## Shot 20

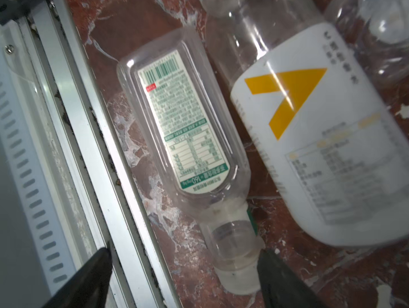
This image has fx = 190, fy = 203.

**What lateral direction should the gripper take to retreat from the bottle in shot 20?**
Left.

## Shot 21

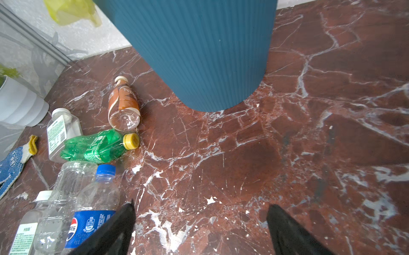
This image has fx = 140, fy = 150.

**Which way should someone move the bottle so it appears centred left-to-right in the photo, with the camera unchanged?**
Right.

